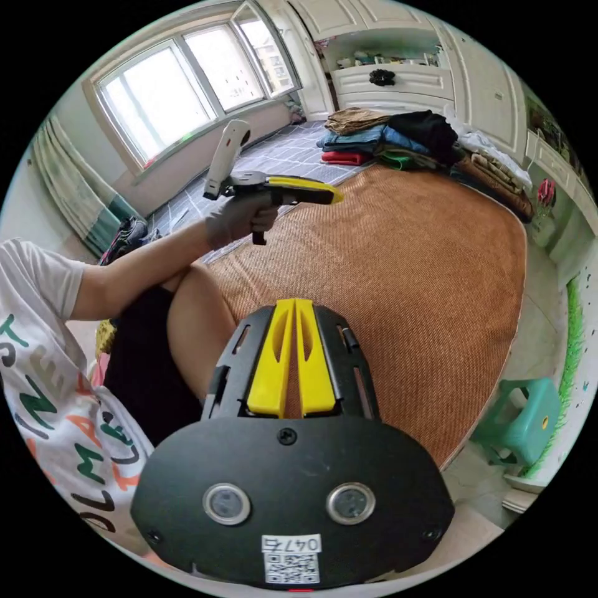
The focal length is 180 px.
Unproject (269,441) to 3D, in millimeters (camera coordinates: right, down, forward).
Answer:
(-10, 41, 43)

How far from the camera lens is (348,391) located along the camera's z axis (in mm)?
65

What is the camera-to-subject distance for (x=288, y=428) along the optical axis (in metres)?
0.047

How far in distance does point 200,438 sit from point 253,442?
0.018 m

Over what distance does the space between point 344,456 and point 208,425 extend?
0.044 m

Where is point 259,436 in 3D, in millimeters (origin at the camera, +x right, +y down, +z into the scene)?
(-13, 40, 44)

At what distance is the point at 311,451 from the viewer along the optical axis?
0.041 meters

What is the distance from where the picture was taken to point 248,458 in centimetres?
3.8

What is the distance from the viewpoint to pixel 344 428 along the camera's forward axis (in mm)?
47

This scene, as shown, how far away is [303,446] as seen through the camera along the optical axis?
42 mm

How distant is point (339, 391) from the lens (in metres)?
0.065

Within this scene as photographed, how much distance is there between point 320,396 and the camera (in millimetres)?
64

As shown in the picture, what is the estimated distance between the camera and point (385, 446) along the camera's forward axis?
1.60 inches

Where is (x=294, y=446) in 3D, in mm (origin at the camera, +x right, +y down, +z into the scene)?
(-2, 42, 42)

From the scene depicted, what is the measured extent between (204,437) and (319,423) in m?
0.038
